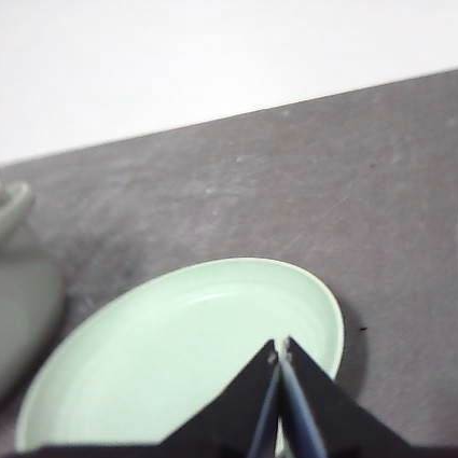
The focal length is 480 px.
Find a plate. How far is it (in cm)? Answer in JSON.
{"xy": [158, 352], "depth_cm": 33.9}
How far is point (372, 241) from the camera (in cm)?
39.3
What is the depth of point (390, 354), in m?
0.289
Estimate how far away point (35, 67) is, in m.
0.828
